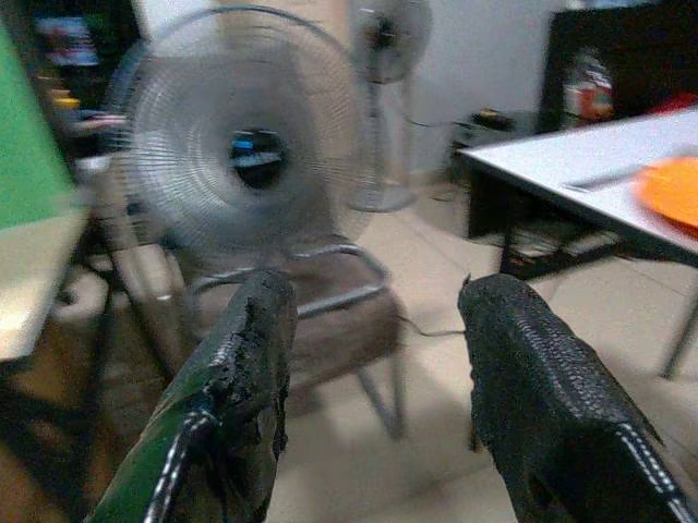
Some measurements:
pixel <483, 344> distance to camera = 0.08 meters
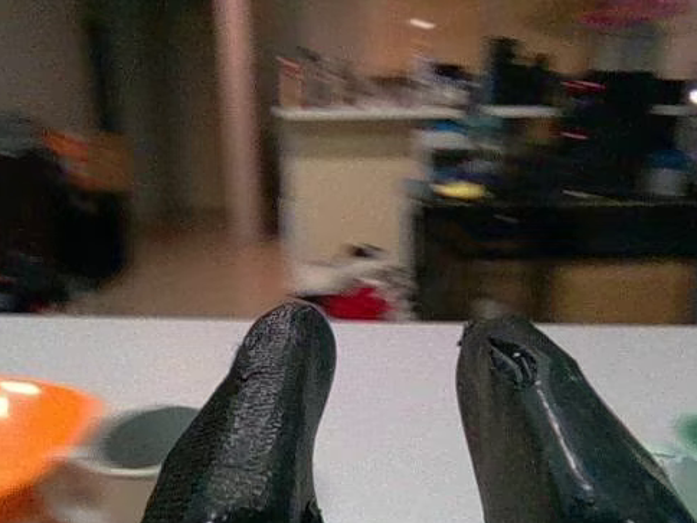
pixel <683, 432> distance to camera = 0.36 meters
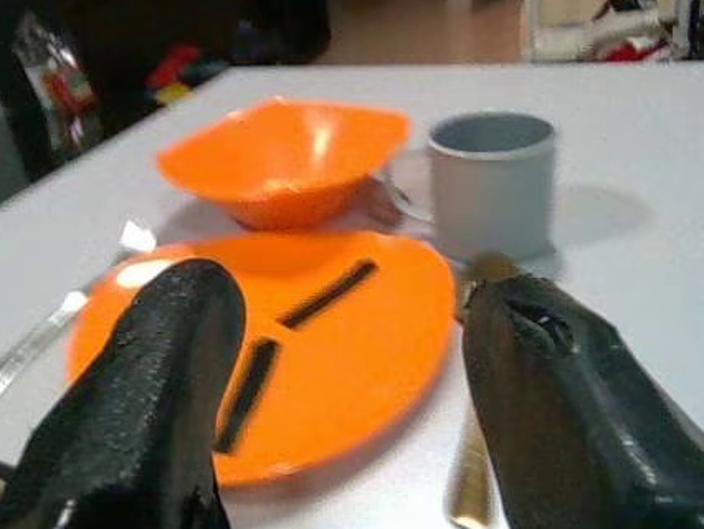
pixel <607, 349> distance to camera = 0.07 meters
